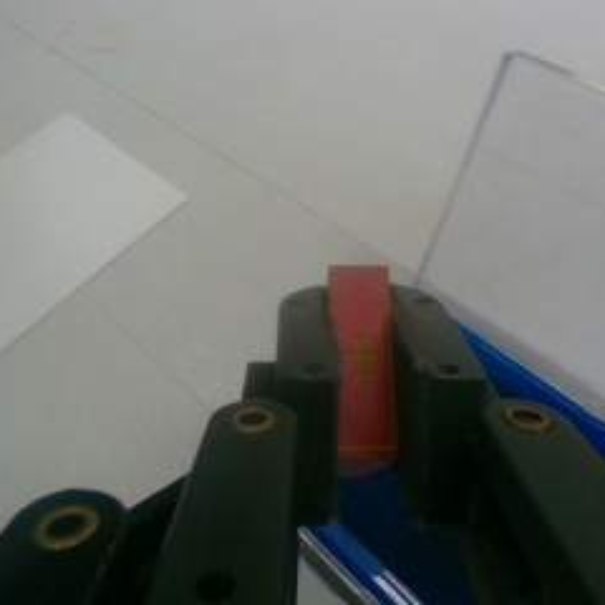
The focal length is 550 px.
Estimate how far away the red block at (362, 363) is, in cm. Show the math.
Physical span ≈ 3.9 cm
Endpoints: (357, 267), (368, 473)
Span in pixels = √((368 - 357)² + (473 - 267)²) = 206 px
Distance from the camera = focal length · physical span / span in pixels = 550 · 3.9 / 206 = 10.4 cm
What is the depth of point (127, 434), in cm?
19.5
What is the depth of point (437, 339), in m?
0.086
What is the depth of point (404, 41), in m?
0.299
